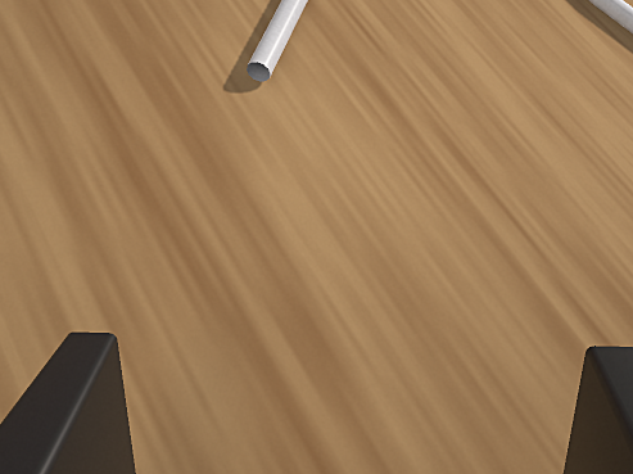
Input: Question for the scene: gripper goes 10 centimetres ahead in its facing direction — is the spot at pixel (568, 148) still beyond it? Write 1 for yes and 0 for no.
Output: 0
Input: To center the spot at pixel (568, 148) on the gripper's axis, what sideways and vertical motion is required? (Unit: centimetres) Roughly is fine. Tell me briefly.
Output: Slide 4 centimetres right and 0 centimetres up.
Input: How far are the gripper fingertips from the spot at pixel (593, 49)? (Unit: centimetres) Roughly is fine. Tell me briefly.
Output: The spot at pixel (593, 49) is 13 centimetres away.
